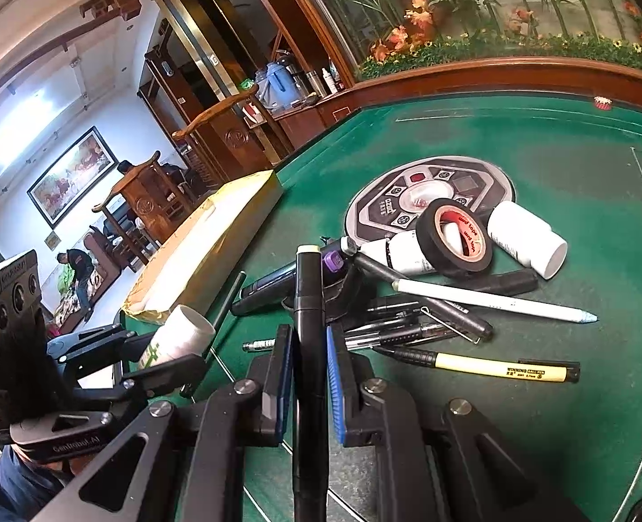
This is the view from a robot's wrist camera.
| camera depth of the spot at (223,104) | 41 in |
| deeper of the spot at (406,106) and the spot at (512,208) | the spot at (406,106) |
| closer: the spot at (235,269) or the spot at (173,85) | the spot at (235,269) |
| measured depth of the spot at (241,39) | 67 in |
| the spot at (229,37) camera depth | 67 in |
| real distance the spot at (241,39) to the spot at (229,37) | 5 in |
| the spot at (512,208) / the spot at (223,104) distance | 49 in |
